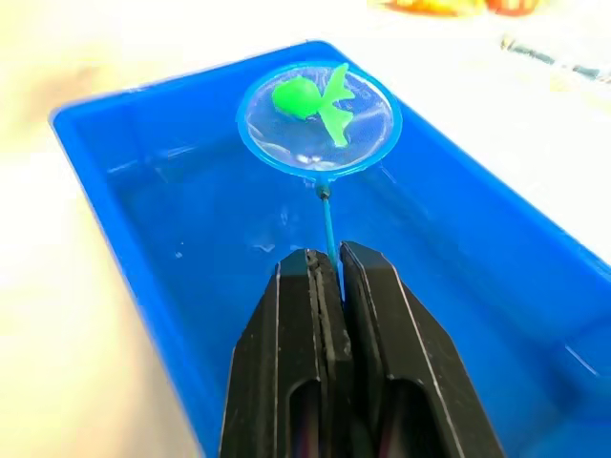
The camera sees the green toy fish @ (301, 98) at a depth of 16.9 cm.
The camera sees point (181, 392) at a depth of 12.1 cm.
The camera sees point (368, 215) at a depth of 23.9 cm.
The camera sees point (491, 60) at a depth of 40.2 cm.
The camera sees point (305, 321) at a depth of 6.2 cm.
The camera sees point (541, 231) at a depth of 17.9 cm.
